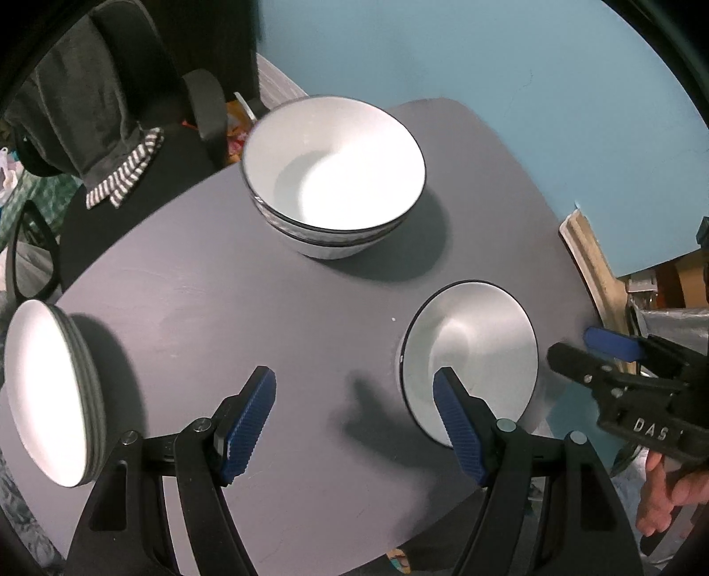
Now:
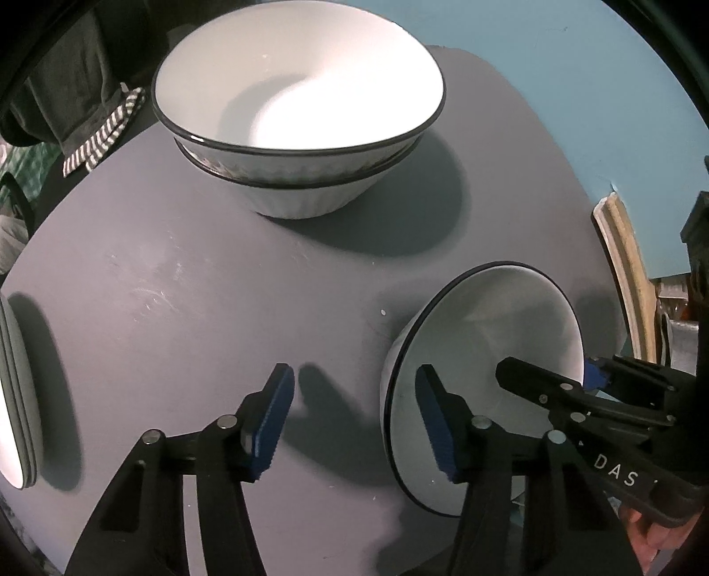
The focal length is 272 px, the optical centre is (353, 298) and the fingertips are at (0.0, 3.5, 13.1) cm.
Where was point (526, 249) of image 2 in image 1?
[499, 268]
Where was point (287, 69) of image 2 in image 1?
[318, 145]
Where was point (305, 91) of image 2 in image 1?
[332, 166]
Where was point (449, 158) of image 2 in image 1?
[434, 201]
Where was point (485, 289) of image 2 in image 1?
[460, 299]
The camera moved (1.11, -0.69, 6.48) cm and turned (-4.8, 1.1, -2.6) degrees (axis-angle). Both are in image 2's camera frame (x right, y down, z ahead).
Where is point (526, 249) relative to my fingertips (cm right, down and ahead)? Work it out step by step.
In image 1: (499, 268)
Lens distortion: too large to triangulate
Depth by eye: about 16.8 cm
Right of the camera: about 12.7 cm
Down from the camera: about -3.6 cm
Offset = (right, down, depth) - fingertips = (12.7, -3.6, 16.8) - (0.0, 3.5, 13.1) = (12.7, -7.1, 3.7) cm
Between the fingers? no
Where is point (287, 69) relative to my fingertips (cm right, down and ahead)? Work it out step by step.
In image 1: (318, 145)
Lens distortion: too large to triangulate
Depth by eye: about 11.1 cm
Right of the camera: about -3.8 cm
Down from the camera: about -13.2 cm
Offset = (right, down, depth) - fingertips = (-3.8, -13.2, 11.1) - (0.0, 3.5, 13.1) = (-3.8, -16.7, -2.0) cm
Between the fingers? no
